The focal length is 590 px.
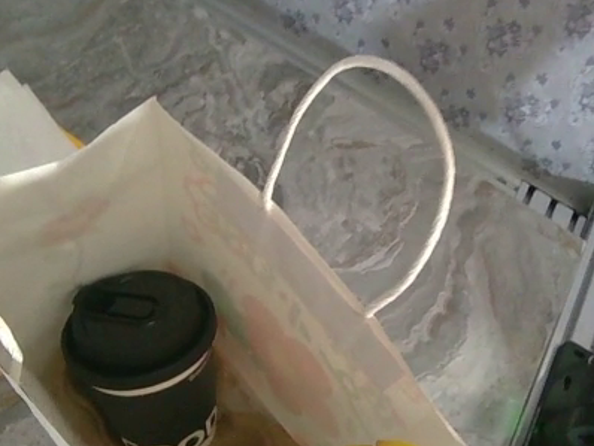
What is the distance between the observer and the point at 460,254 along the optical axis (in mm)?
578

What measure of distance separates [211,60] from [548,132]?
0.39 metres

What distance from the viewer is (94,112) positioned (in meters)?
0.60

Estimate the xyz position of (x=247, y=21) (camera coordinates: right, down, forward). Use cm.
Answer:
(-5.7, -23.7, 71.5)

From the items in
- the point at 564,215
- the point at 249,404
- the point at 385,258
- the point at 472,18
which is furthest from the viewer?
the point at 564,215

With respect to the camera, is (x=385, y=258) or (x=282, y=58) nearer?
(x=385, y=258)

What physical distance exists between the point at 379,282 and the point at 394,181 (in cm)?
12.0

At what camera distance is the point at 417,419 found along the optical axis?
0.25 meters

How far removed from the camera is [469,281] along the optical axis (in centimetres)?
56.5

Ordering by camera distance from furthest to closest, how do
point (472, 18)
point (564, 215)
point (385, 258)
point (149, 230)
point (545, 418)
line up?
point (564, 215)
point (472, 18)
point (385, 258)
point (545, 418)
point (149, 230)

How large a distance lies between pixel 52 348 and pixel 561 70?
531 mm

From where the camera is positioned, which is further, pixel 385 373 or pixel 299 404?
pixel 299 404

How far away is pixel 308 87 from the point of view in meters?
0.66

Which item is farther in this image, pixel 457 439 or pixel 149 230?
pixel 149 230

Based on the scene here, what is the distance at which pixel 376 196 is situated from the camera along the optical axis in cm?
59.7

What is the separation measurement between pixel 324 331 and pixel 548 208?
46.0 cm

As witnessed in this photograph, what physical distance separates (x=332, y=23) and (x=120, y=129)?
50.1 centimetres

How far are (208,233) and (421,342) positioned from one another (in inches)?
10.56

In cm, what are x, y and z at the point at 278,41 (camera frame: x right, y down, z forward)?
(-2.0, -21.2, 70.4)

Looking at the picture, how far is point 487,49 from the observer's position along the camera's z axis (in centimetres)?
62.4

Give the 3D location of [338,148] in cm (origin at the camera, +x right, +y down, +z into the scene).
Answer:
(4.4, -7.8, 62.1)

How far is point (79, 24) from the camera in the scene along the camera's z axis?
2.124ft

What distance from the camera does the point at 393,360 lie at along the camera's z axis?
0.797 ft
